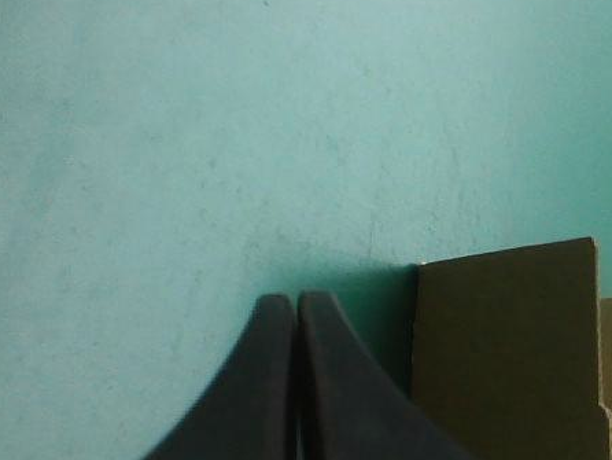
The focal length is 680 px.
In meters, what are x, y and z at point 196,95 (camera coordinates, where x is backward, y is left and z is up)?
(-0.276, 0.045, 0.056)

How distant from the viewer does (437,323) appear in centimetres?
32.4

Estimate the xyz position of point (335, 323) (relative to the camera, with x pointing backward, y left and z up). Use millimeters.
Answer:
(-105, -4, -14)

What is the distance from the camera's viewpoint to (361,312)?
1.049 ft

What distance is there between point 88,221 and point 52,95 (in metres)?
0.046

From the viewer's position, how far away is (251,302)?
0.916ft

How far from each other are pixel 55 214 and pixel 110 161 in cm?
2.9

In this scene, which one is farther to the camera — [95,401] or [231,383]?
[95,401]

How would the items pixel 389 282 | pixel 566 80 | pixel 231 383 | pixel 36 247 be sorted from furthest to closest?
pixel 566 80 → pixel 389 282 → pixel 36 247 → pixel 231 383

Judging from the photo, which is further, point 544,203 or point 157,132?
point 544,203

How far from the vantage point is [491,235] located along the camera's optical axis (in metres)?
0.398

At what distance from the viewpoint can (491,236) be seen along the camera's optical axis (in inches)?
15.64

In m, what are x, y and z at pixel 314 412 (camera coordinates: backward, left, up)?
(-0.090, -0.001, -0.023)

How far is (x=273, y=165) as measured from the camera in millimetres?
298

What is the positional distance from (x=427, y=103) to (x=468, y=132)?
3.7 cm

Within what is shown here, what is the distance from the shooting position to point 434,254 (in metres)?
0.362

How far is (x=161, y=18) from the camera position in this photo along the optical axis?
27.0 centimetres

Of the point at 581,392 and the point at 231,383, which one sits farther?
the point at 581,392

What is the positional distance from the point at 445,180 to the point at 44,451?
245mm

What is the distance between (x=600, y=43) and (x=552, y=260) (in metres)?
0.345

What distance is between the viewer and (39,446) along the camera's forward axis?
0.711 feet

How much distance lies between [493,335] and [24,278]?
0.596 ft

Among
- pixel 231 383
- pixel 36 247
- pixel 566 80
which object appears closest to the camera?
pixel 231 383
